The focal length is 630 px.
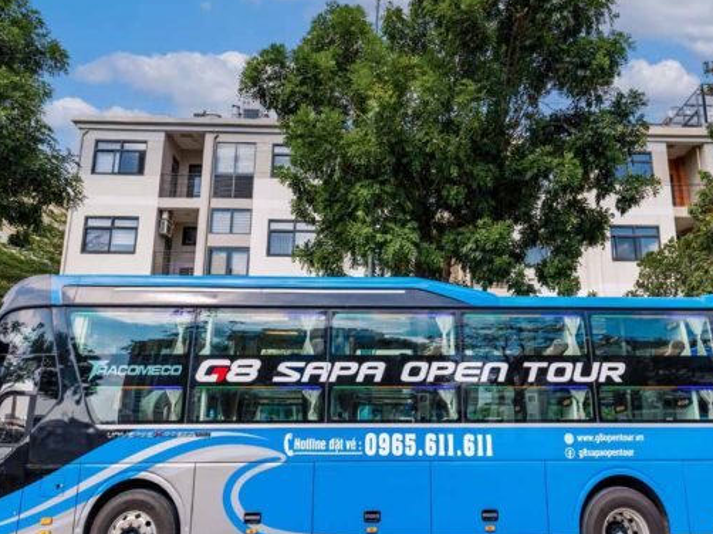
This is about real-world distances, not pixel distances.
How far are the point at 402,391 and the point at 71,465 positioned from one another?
3.98 m

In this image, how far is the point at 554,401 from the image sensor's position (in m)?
7.58

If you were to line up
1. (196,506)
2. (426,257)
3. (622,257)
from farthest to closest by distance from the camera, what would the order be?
(622,257) → (426,257) → (196,506)

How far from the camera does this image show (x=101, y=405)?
7.65 metres

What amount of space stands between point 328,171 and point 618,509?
797cm

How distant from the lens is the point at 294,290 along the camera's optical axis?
806cm

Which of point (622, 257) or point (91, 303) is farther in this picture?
point (622, 257)

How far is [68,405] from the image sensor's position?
762cm

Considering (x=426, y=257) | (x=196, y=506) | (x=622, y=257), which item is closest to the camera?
(x=196, y=506)

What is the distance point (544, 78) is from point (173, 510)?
34.2 ft

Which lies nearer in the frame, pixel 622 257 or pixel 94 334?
pixel 94 334

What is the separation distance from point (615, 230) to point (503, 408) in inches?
737

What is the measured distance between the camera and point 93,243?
2533 centimetres

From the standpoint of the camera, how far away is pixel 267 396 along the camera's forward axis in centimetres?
768

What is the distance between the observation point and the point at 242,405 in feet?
25.1

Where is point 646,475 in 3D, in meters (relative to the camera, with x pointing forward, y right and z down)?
(7.29, 3.58, 2.56)

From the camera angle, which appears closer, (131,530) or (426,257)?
(131,530)

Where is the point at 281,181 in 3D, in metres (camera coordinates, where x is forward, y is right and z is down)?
(13.47, -1.54, -1.77)

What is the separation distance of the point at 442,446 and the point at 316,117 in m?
7.29

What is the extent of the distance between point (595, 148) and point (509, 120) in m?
1.81

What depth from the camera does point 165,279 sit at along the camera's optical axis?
322 inches

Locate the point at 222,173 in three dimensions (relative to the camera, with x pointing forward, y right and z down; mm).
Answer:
(26531, -5437, -3744)

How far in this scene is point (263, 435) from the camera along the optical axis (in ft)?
24.7
